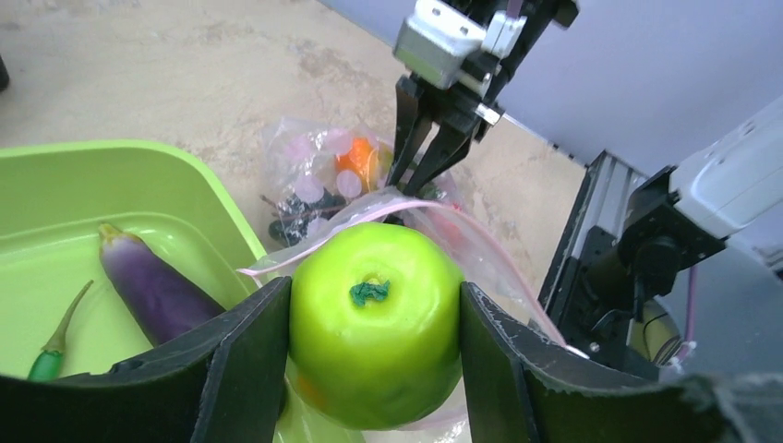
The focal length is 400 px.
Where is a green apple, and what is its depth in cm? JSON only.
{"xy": [376, 368], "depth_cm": 12.2}
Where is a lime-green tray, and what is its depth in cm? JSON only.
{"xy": [134, 184], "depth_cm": 30.8}
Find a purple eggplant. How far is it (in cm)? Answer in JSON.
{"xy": [170, 305], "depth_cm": 26.3}
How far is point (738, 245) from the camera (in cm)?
59.9
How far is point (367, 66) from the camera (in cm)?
59.9
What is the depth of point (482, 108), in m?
0.28
